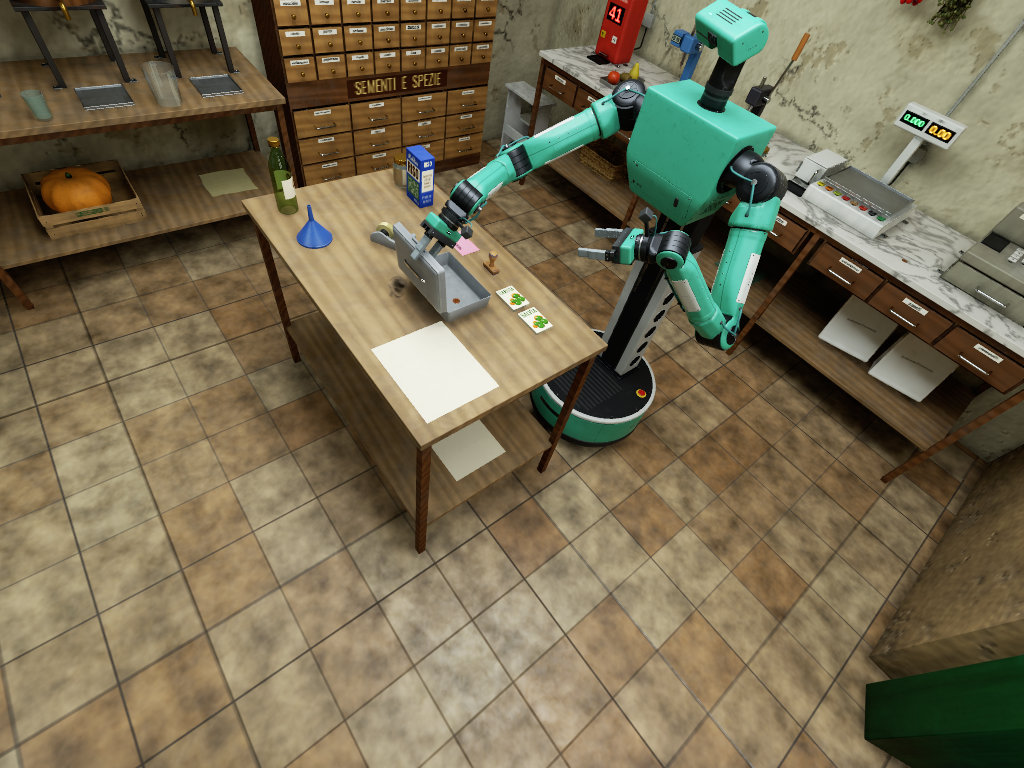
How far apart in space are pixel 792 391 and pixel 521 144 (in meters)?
2.195

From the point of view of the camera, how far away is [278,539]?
1.850 metres

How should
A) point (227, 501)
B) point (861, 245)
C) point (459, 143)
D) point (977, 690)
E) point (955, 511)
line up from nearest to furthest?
point (977, 690), point (227, 501), point (861, 245), point (955, 511), point (459, 143)

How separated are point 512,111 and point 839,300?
107.87 inches

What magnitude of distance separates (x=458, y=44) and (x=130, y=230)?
2287 mm

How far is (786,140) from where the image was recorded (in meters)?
2.793

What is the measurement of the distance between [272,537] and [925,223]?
3330 millimetres

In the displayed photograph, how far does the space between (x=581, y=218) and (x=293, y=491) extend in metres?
2.723

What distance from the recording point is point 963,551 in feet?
6.786

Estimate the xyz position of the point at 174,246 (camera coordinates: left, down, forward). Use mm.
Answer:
(1909, -778, 2734)

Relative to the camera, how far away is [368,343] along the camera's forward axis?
1.403m

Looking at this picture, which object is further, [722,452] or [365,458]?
[722,452]

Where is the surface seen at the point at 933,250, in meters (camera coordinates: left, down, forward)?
(-1.955, -0.619, 2.242)

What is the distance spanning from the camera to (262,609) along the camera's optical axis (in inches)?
66.83

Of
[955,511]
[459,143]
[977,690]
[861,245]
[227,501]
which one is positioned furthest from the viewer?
[459,143]

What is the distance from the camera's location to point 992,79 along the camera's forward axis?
2.118 metres

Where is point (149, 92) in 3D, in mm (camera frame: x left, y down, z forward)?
(1637, -1316, 2183)

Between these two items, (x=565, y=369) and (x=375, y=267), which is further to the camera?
(x=375, y=267)

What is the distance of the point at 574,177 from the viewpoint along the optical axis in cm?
335.1

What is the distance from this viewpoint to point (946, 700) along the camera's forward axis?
1529mm

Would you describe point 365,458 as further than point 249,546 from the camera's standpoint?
Yes

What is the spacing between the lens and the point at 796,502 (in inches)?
92.05

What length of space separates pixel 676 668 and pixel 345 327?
1.687 meters
